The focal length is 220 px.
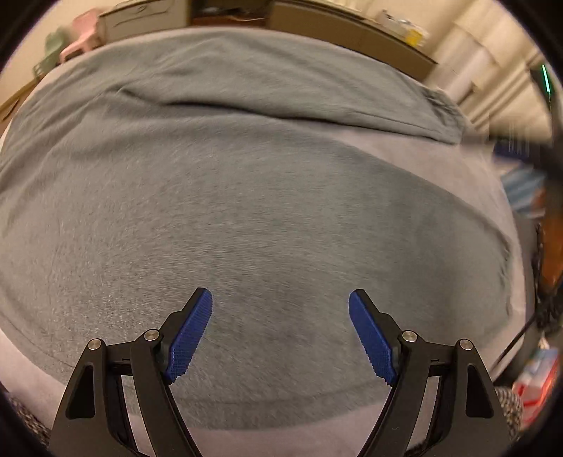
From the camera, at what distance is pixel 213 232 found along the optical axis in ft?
0.581

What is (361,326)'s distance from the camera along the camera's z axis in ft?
0.309

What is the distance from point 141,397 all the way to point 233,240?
0.469ft

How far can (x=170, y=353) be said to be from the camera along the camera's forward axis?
0.065m

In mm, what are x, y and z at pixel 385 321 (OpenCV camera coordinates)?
(47, 38, 82)

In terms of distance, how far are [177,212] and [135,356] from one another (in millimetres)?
139

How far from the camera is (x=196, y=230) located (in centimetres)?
17.6

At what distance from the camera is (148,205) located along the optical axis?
0.173 metres

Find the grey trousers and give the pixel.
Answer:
(267,197)

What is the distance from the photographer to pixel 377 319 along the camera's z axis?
0.277 feet

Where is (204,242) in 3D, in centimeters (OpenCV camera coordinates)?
(-6.0, 0.7, 17.4)

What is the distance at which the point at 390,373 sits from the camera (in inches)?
2.41

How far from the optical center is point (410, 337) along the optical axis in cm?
7.0

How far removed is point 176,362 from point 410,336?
0.093m
